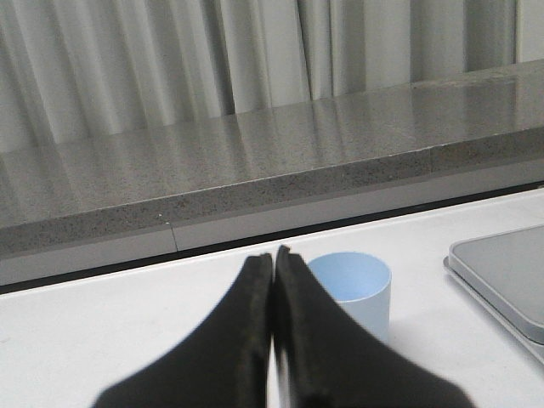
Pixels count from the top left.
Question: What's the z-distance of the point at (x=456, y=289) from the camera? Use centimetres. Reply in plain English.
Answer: The point at (x=456, y=289) sits about 43.0 centimetres away.

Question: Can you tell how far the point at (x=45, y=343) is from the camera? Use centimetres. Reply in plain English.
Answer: That's 45.2 centimetres.

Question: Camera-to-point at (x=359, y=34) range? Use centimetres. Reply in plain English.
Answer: I'd estimate 116.3 centimetres.

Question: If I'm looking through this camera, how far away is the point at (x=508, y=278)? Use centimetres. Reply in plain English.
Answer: Somewhere near 38.0 centimetres.

